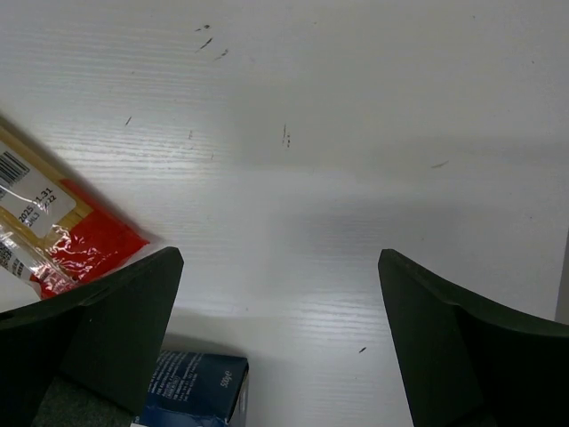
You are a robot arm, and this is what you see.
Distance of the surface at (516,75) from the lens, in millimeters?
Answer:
261 mm
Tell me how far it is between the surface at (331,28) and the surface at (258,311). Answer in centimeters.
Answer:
22.2 cm
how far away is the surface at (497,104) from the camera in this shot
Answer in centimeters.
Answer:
26.4 cm
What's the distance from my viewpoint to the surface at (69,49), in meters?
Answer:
0.248 m
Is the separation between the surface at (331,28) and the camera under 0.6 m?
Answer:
yes
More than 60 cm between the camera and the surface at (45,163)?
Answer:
no
